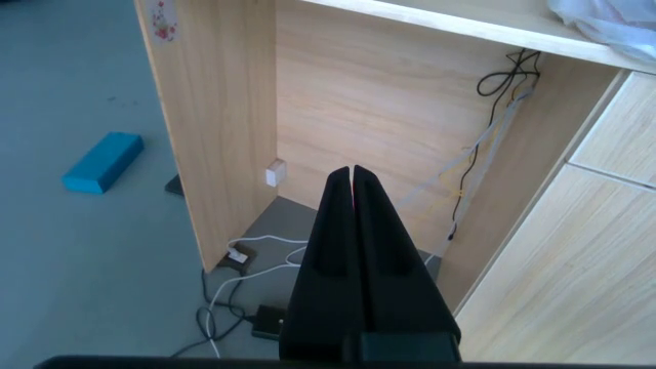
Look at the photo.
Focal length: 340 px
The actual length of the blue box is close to 0.3 m.
